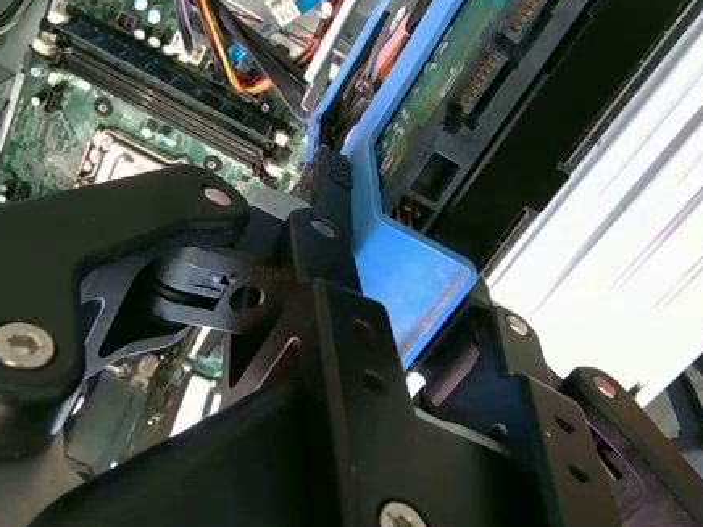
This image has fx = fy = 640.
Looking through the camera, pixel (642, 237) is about 450 millimeters away.
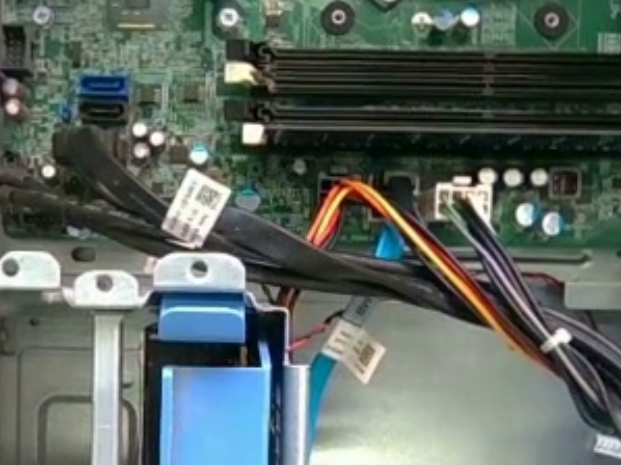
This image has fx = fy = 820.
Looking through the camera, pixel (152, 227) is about 235 millimeters away.
